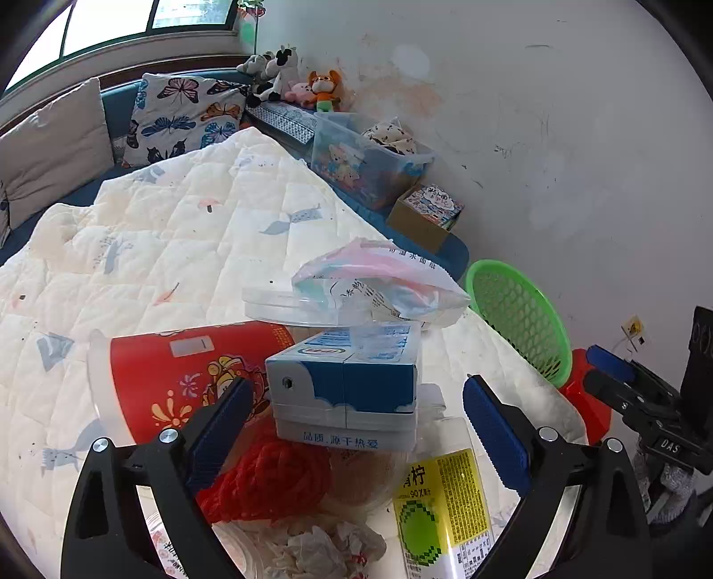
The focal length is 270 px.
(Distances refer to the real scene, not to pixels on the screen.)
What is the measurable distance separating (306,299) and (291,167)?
11.36 inches

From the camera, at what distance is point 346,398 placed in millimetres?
103

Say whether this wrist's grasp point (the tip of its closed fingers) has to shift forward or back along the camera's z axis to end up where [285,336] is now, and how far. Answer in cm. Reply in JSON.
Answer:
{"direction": "forward", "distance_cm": 2.3}

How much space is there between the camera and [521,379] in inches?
10.46

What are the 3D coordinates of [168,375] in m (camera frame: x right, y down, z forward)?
(-0.084, 0.033, 0.100)

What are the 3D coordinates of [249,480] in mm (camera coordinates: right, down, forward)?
(-45, 76, 94)

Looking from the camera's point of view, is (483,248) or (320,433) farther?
(483,248)

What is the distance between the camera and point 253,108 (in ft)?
3.593

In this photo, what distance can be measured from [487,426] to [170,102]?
1444 mm

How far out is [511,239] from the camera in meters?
0.919

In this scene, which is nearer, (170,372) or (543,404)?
(170,372)

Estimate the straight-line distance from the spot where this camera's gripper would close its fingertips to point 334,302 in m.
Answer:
0.050

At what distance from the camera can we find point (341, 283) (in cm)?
15.8

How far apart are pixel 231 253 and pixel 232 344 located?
148mm

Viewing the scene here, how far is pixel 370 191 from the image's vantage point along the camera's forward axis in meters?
0.914

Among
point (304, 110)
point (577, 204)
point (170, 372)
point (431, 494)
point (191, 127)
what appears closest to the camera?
point (170, 372)

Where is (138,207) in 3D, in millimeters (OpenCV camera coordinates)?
(-257, -114, 234)

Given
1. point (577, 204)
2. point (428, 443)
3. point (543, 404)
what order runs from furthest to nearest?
point (577, 204)
point (543, 404)
point (428, 443)

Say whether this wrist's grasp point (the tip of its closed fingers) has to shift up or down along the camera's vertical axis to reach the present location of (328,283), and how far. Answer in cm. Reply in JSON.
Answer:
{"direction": "up", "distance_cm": 4.6}

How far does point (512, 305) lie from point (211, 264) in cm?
55.8

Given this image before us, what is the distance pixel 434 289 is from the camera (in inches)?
6.65

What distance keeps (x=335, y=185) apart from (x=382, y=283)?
93.8cm

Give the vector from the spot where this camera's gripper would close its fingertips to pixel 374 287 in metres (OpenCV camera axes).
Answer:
(0.012, -0.044, 0.031)

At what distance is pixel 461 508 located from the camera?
116 mm

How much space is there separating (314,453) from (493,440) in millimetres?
82

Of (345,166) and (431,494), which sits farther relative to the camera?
(345,166)

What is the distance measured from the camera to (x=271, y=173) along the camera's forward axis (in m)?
0.343
